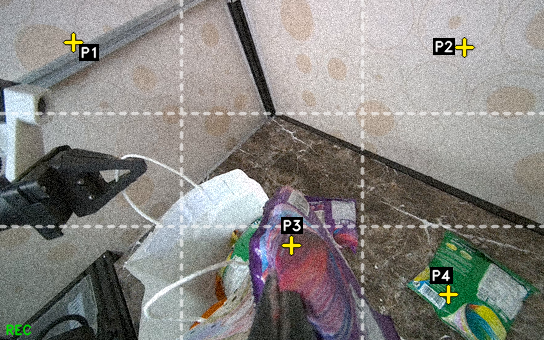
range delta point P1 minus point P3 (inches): 13.5
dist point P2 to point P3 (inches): 17.2
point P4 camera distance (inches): 13.6
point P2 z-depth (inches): 12.7
